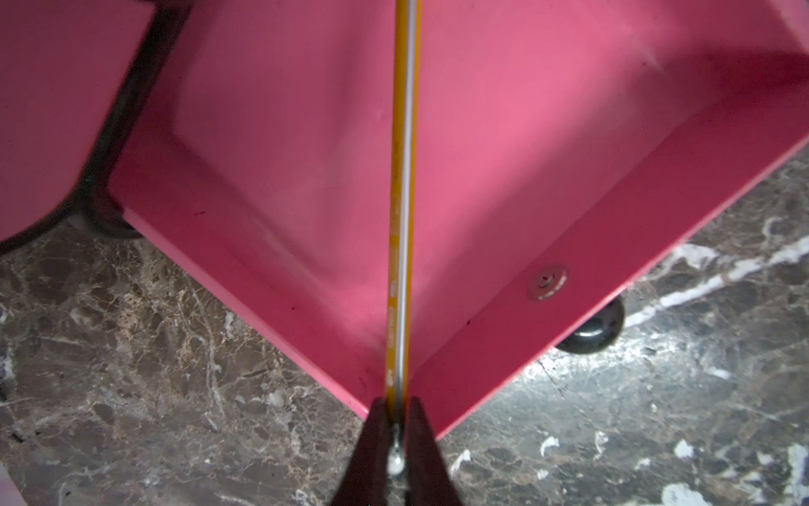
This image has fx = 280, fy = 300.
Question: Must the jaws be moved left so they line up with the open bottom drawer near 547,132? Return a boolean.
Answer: False

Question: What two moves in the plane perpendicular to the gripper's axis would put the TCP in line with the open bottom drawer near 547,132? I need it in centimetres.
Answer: Right by 5.7 centimetres, up by 7.8 centimetres.

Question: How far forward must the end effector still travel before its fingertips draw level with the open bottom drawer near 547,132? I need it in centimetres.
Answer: 5.2 centimetres.

